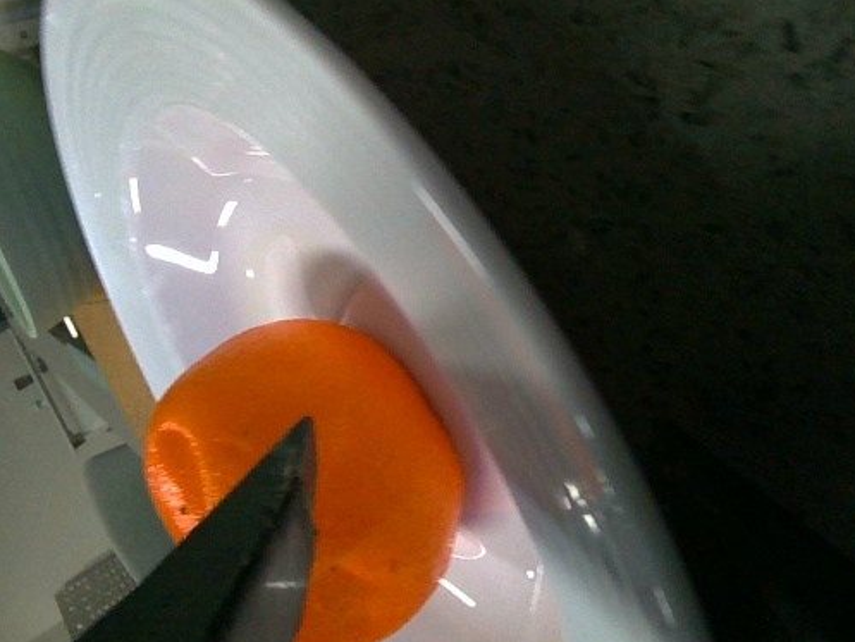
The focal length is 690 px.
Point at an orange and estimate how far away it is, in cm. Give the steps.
Position in the image: (389, 479)
Endpoints: (205, 358), (424, 603)
Size in pixels = √((424 - 205)² + (603 - 358)²) = 329 px
Actual size ≈ 6.5 cm
Depth = focal length × actual size / size in pixels = 690 × 6.5 / 329 = 13.6 cm
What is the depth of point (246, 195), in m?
0.159
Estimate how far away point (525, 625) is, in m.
0.142
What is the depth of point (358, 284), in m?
0.145
